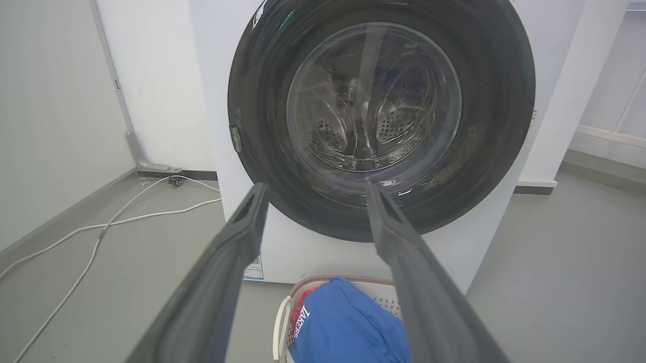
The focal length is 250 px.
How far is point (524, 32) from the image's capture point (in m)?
0.32

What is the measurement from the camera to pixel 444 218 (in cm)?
46.5

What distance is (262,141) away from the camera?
1.467 ft

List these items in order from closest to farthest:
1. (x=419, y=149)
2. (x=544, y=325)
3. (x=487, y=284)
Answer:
(x=419, y=149)
(x=544, y=325)
(x=487, y=284)

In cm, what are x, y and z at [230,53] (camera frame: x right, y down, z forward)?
(-14.9, -20.0, 41.0)

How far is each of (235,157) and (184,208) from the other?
0.68 meters

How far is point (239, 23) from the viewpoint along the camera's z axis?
38.9 centimetres

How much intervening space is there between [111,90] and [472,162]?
132.9cm

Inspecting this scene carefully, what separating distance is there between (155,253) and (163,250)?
2.4 cm

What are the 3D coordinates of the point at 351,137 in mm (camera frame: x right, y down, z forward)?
(61, -74, 507)

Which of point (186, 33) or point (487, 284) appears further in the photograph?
point (186, 33)

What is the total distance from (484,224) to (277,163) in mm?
454

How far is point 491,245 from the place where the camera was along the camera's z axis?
844mm

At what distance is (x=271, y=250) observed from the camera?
1.993 feet

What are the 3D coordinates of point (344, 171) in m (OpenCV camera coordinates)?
(0.052, -0.005, 0.537)

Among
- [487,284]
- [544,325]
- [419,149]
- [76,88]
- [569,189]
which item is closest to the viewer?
[419,149]

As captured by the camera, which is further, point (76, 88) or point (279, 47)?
point (76, 88)

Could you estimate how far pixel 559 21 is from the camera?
348 mm

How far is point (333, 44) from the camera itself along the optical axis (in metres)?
0.41

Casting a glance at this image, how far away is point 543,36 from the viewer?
1.180 feet

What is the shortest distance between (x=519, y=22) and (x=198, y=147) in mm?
1189

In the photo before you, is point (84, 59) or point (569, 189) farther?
point (569, 189)

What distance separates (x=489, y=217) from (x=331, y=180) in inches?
13.50
